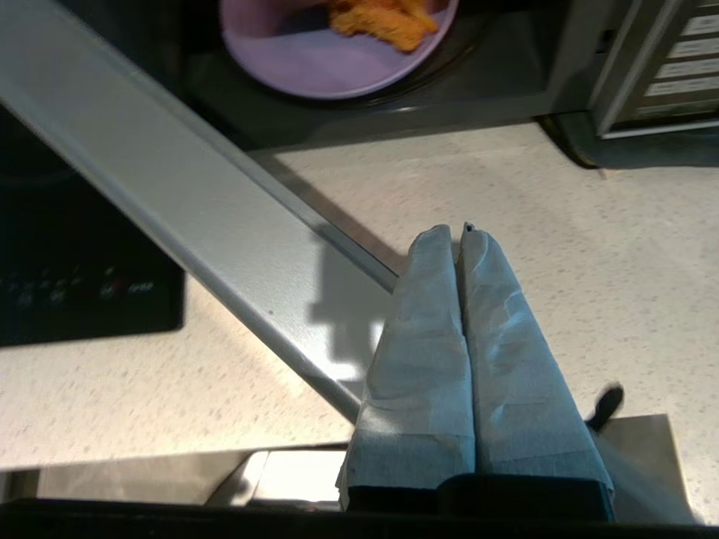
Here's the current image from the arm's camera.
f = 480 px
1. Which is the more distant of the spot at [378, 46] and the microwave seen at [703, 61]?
the spot at [378, 46]
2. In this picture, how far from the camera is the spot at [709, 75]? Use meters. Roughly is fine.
0.33 m
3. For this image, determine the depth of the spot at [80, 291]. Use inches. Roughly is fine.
17 in
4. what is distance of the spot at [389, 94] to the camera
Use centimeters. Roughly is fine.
38 cm
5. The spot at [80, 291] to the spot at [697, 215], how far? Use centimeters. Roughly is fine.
54 cm
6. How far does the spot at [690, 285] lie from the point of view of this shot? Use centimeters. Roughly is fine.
37 cm
